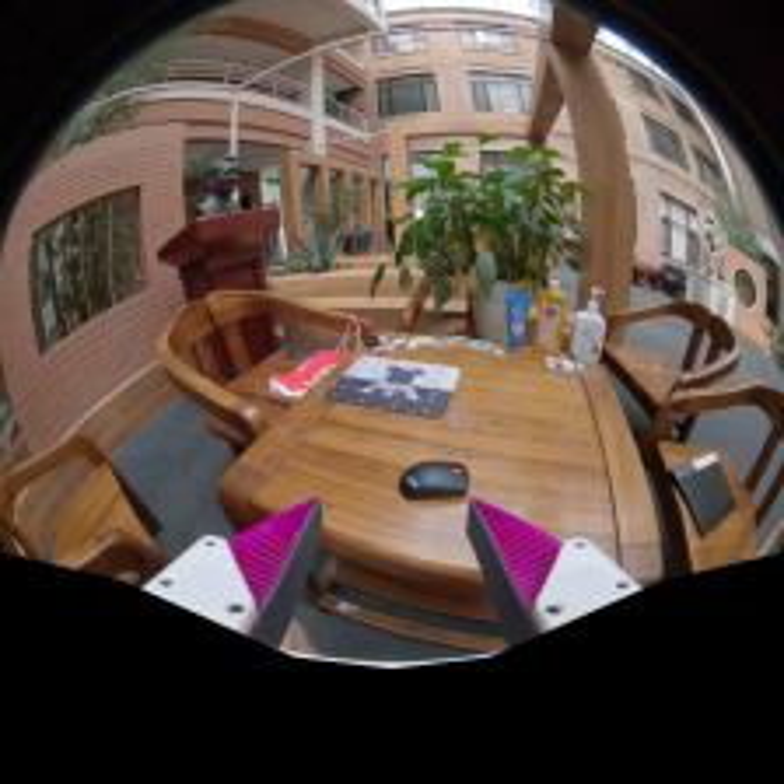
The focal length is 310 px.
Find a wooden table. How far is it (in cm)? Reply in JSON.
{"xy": [526, 439], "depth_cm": 48.0}
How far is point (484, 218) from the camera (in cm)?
97.4
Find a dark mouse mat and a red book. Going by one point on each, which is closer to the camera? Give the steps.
Dark mouse mat: pixel (393, 393), depth ≈ 62.2 cm
Red book: pixel (306, 372), depth ≈ 104.9 cm
Depths: 62.2 < 104.9
Closer to the camera: dark mouse mat
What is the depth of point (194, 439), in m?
1.425
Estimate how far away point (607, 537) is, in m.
0.289
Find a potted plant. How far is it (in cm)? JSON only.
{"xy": [484, 229], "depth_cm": 99.6}
